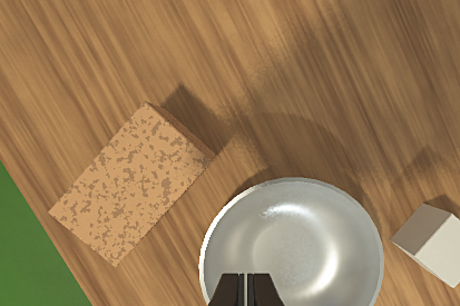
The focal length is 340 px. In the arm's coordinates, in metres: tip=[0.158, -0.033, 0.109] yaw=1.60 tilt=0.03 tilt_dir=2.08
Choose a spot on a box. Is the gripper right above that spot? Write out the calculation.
Box: pixel (133, 183)
Spot straight below the gripper: (240, 213)
Offset right in the picture ~ -0.064 m
Offset up in the picture ~ 0.031 m
Picture right, in the arm's axes = (cos(yaw), sin(yaw)) = (cos(1.60), sin(1.60)) = (-0.029, 1.000)
Picture up, in the arm's axes = (-sin(yaw), cos(yaw)) = (-1.000, -0.029)
Move = offset right * picture right + offset up * picture up = -0.064 * (-0.029, 1.000) + 0.031 * (-1.000, -0.029) = (-0.029, -0.065) m
New position = tip + move = (0.158, -0.033) + (-0.029, -0.065) = (0.129, -0.098) m
Length of the move = sqrt((-0.029)**2 + (-0.065)**2) = 0.071 m
Lined up (within 0.02 m)? 0.071 >= 0.02, so no
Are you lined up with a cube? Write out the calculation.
Cube: pixel (440, 244)
Spot straight below the gripper: (240, 213)
Offset right in the picture ~ 0.142 m
Offset up in the picture ~ -0.018 m
Picture right, in the arm's axes = (cos(yaw), sin(yaw)) = (cos(1.60), sin(1.60)) = (-0.029, 1.000)
Picture up, in the arm's axes = (-sin(yaw), cos(yaw)) = (-1.000, -0.029)
Move = offset right * picture right + offset up * picture up = 0.142 * (-0.029, 1.000) + (-0.018) * (-1.000, -0.029) = (0.014, 0.143) m
New position = tip + move = (0.158, -0.033) + (0.014, 0.143) = (0.172, 0.110) m
Length of the move = sqrt(0.014**2 + 0.143**2) = 0.144 m
Lined up (within 0.02 m)? 0.144 >= 0.02, so no
